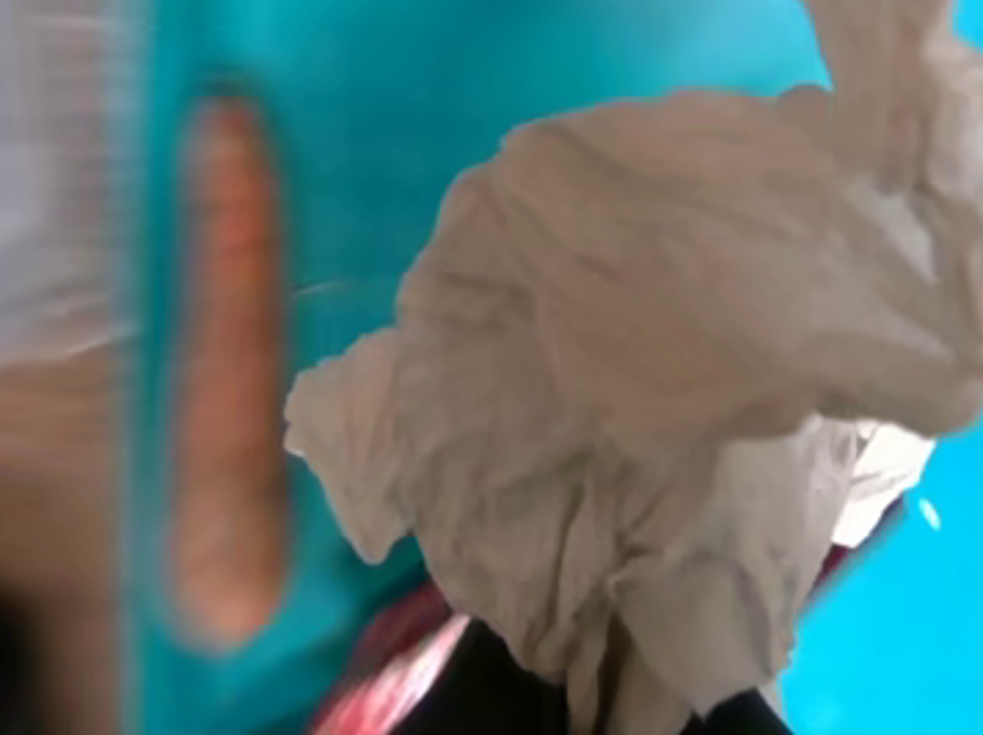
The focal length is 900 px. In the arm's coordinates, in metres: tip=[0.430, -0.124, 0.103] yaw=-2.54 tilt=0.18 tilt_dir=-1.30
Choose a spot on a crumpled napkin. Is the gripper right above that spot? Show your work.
Crumpled napkin: at (709, 295)
Spot straight below the gripper: (564, 259)
Offset right in the picture ≈ 0.009 m
Offset up in the picture ≈ 0.035 m (measured parallel to the ground, though from here the point appears below the landing spot)
Picture right, in the arm's axes = (cos(yaw), sin(yaw)) = (cos(-2.54), sin(-2.54)) = (-0.824, -0.566)
Picture up, in the arm's axes = (-sin(yaw), cos(yaw)) = (0.566, -0.824)
Move = offset right × picture right + offset up × picture up = 0.009 × (-0.824, -0.566) + 0.035 × (0.566, -0.824) = (0.012, -0.034) m
Target = tip + move = (0.430, -0.124) + (0.012, -0.034) = (0.442, -0.158) m
Length of the move = √(0.012² + (-0.034)²) = 0.036 m
Lined up (within 0.02 m)? 0.036 ≥ 0.02, so no
